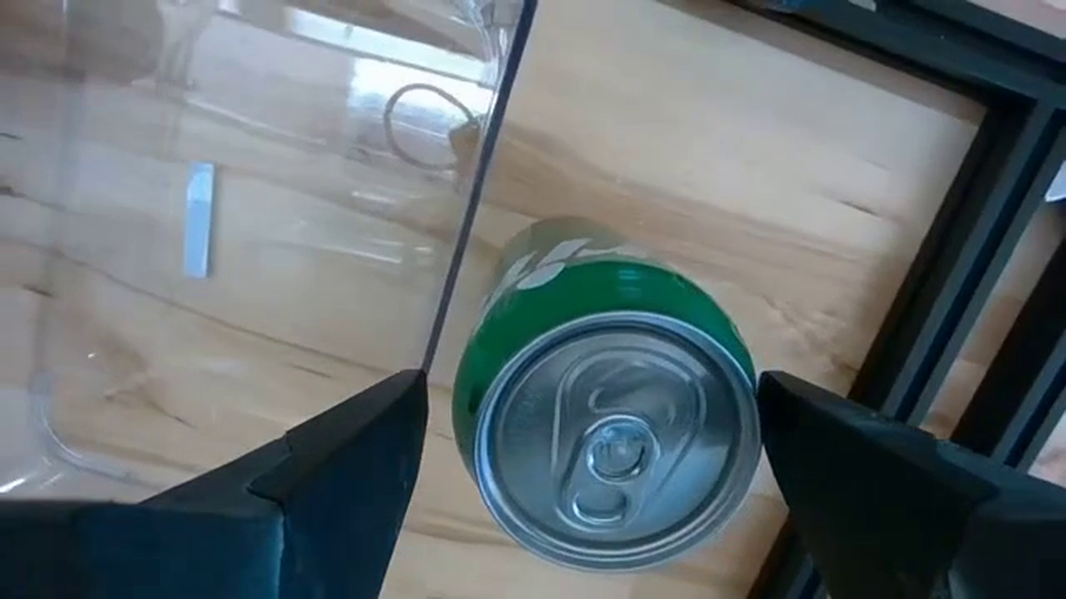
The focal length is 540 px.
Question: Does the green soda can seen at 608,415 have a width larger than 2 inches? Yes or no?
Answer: Yes.

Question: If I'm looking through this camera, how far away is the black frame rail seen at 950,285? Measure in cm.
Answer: 20.8

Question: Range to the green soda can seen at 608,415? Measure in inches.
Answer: 4.1

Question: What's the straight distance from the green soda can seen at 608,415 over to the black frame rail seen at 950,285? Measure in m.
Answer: 0.181

